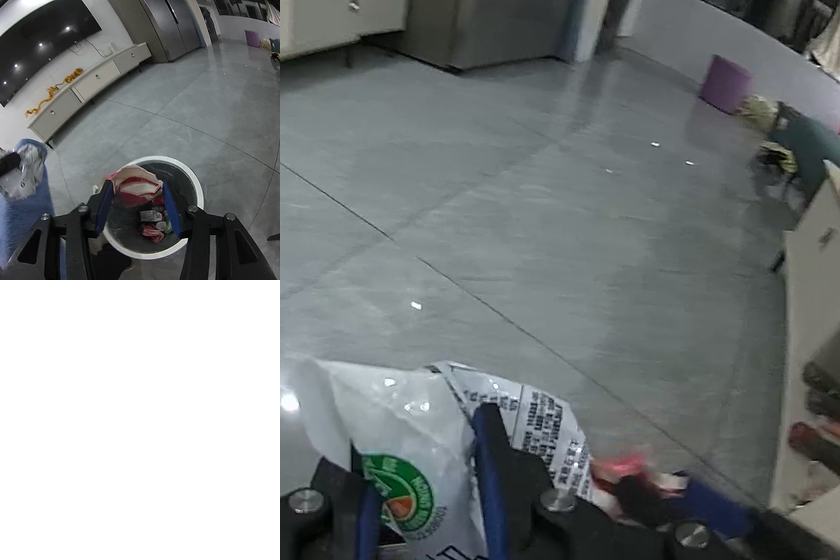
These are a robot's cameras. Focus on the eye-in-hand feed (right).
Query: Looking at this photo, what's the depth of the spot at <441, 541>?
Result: About 3.7 in from the camera.
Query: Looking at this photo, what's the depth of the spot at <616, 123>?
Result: About 75.1 in from the camera.
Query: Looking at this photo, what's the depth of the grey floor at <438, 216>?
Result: About 40.2 in from the camera.
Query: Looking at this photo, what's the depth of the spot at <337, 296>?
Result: About 29.7 in from the camera.
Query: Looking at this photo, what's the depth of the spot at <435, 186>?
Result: About 43.7 in from the camera.
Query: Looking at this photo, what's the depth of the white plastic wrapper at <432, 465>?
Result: About 3.5 in from the camera.
